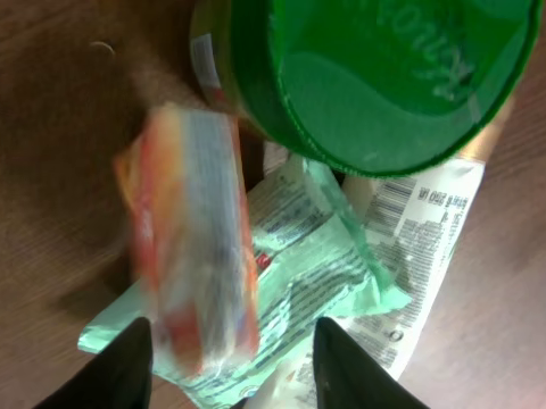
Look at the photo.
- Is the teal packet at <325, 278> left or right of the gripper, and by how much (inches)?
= right 1.5
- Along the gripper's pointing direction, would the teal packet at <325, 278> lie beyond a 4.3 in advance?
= no
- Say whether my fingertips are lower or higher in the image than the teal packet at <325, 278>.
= lower
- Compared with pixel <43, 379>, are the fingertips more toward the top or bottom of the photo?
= top
